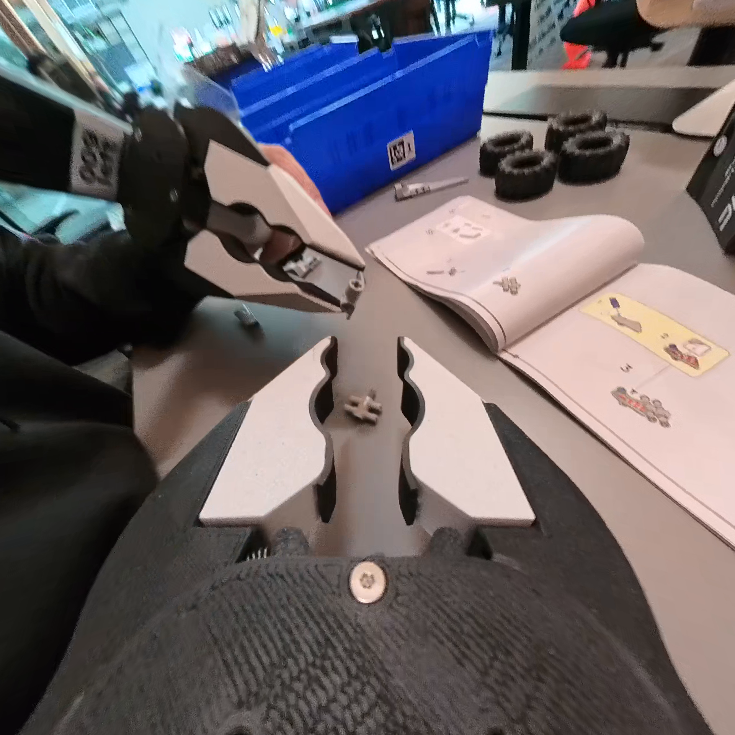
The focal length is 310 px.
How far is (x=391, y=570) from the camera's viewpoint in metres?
0.051

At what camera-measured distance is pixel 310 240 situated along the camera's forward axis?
0.472ft

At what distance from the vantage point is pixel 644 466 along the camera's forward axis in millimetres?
146

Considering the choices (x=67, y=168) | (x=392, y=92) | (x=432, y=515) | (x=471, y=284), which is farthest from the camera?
(x=392, y=92)

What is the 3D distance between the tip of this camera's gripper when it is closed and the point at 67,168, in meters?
0.174

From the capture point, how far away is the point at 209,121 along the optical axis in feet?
0.511

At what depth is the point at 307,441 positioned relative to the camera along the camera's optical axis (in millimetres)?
80

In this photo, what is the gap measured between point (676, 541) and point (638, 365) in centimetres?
9.0

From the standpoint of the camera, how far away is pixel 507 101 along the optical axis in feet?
1.590

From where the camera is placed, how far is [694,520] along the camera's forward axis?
0.430 feet

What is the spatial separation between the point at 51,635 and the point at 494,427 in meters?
0.192

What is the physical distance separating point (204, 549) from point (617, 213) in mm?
357

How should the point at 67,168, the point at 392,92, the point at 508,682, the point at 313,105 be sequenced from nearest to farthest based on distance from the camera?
the point at 508,682
the point at 67,168
the point at 392,92
the point at 313,105

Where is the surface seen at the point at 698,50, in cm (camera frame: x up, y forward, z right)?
(53.7, 52.2, 56.1)

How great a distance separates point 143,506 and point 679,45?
2.853m

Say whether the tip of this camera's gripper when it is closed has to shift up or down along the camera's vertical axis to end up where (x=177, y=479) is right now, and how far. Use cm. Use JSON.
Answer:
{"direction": "down", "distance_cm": 4.0}

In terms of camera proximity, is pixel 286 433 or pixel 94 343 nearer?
pixel 286 433

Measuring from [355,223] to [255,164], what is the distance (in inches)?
9.41

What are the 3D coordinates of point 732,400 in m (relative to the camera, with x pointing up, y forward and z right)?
(-0.016, 0.153, 0.181)

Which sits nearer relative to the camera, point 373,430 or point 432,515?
point 432,515

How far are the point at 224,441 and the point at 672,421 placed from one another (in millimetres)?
204

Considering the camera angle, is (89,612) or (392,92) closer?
(89,612)

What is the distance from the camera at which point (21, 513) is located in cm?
14.9

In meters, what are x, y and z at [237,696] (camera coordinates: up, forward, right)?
(-0.042, 0.039, -0.016)

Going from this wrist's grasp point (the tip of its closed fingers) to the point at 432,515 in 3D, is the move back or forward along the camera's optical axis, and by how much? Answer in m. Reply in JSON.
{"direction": "back", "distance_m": 0.083}

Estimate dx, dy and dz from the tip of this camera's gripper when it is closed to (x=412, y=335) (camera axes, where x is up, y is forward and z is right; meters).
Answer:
(0.010, 0.086, 0.035)

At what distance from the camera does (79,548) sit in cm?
15.0
